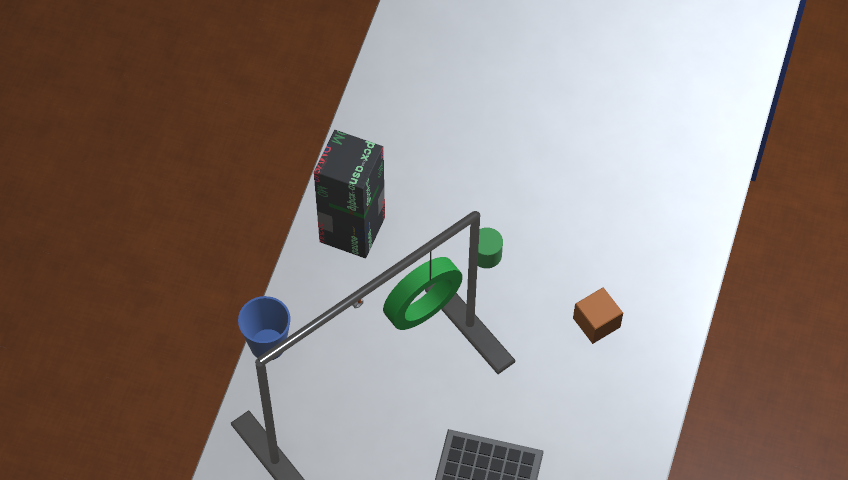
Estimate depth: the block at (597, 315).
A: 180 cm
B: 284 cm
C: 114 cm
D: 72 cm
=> B
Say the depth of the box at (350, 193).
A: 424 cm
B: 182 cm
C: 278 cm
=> C
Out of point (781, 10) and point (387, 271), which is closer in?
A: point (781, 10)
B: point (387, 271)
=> B
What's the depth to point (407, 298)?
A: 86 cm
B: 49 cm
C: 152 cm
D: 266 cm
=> D
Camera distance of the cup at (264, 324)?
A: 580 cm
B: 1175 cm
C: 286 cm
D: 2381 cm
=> C
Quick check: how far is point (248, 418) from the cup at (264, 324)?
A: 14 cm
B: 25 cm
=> A
